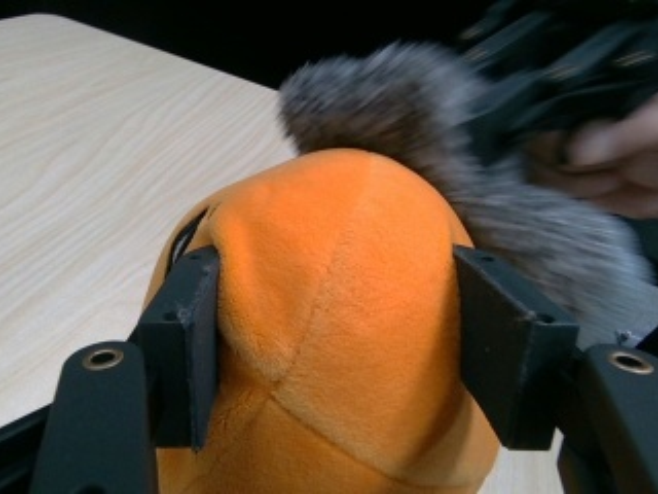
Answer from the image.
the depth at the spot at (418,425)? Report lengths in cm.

8.6 centimetres

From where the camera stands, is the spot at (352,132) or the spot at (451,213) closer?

The spot at (451,213)

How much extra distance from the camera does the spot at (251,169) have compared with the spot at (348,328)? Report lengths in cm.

26.8 centimetres

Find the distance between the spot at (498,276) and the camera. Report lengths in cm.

8.6 centimetres

